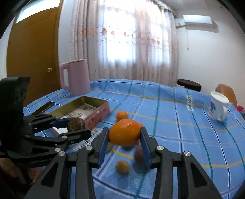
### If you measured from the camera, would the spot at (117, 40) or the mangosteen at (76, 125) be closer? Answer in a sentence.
The mangosteen at (76, 125) is nearer.

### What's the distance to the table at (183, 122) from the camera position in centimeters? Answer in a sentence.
The depth is 26.4cm.

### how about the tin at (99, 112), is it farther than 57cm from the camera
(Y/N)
N

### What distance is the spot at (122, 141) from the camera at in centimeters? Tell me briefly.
Maybe 10.4cm.

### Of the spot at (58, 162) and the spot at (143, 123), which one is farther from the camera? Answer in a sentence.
The spot at (143, 123) is further away.

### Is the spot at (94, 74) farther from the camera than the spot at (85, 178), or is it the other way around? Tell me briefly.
Probably the spot at (94, 74).

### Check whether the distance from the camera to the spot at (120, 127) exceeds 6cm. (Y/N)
Y

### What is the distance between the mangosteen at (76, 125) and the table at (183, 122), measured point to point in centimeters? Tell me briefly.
Roughly 30.8cm in a straight line.

